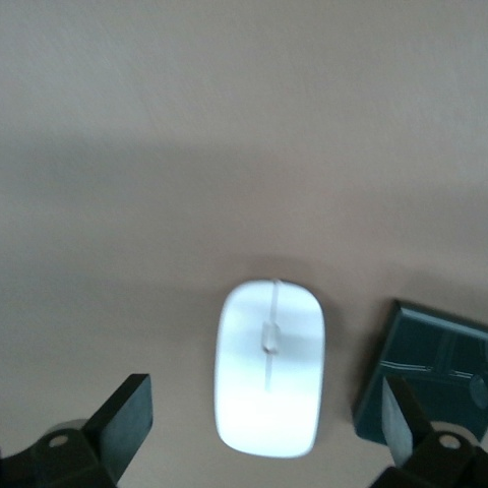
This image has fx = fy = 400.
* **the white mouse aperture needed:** 0.057 m
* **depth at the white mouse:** 0.206 m
